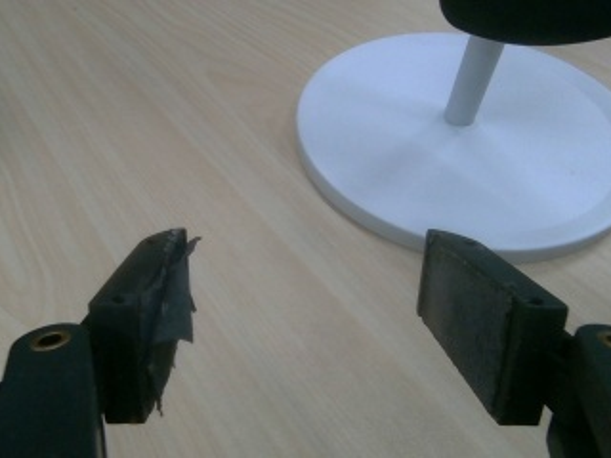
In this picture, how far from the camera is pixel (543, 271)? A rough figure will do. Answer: ~22 cm
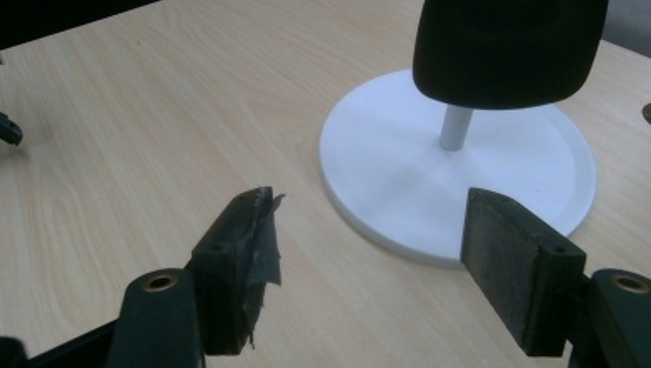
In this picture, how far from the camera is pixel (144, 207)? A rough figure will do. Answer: ~27 cm
